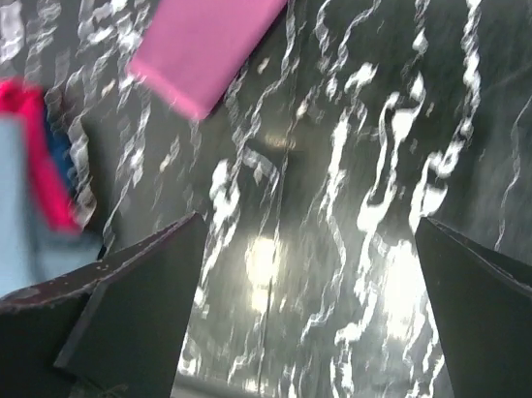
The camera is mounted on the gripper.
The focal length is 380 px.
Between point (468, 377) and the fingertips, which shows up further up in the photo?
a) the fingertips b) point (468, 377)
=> a
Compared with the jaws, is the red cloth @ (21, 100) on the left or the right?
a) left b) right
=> a
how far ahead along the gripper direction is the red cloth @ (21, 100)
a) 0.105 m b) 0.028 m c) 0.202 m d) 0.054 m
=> c
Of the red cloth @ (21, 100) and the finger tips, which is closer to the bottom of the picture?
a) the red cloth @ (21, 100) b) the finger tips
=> b
